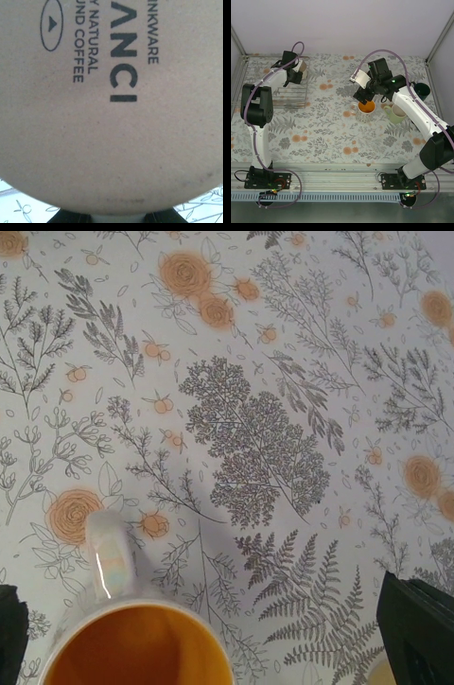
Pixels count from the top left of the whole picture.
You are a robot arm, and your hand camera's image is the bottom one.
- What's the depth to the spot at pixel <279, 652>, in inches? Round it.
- The spot at pixel <279, 652> sits about 12 in away.
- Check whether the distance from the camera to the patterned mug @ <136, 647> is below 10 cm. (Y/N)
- N.
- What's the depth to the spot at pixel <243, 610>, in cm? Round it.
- The camera is 31 cm from the spot at pixel <243, 610>.
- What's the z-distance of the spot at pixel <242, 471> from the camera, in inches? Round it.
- I'd say 13 in.
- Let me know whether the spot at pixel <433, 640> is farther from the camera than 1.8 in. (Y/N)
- Y.
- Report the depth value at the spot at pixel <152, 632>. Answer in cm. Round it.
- The spot at pixel <152, 632> sits about 28 cm away.
